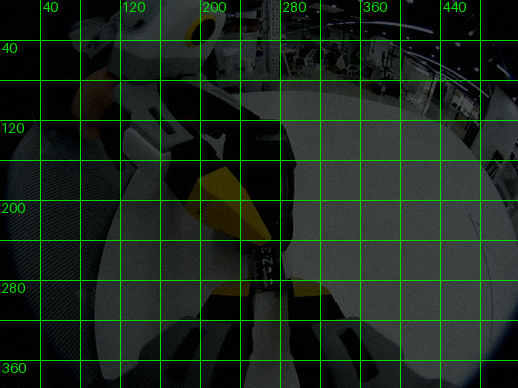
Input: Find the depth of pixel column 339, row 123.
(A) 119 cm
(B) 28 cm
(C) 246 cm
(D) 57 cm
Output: B
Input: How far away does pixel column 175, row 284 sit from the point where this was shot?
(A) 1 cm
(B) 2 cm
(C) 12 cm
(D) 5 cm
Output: C
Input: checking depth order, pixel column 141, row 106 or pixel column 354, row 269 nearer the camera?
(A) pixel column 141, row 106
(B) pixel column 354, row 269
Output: A
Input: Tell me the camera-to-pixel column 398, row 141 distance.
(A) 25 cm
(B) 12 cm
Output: A
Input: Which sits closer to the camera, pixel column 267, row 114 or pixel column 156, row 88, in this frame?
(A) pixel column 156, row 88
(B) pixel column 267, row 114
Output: A
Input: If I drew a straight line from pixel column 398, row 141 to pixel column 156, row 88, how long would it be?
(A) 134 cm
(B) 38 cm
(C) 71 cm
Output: B
